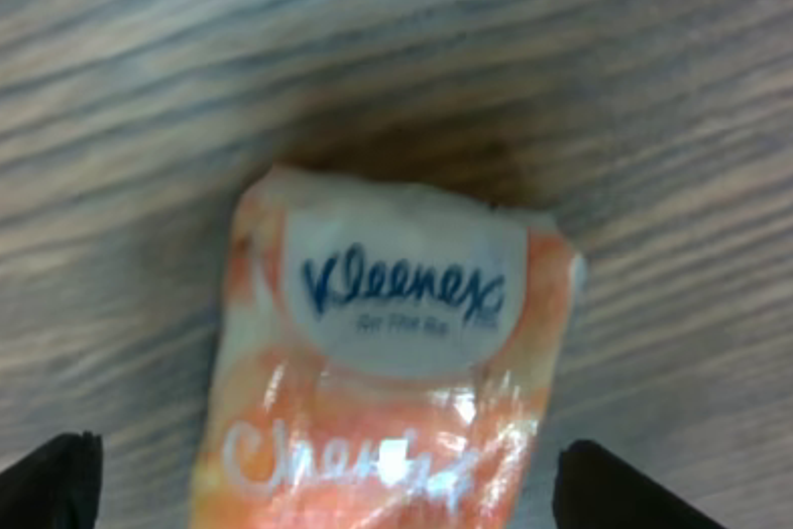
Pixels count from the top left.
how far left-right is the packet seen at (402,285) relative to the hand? Right by 1.0 cm.
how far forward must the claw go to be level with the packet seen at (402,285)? Approx. 1.1 cm.
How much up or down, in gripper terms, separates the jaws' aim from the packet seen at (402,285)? Up by 2.5 cm.
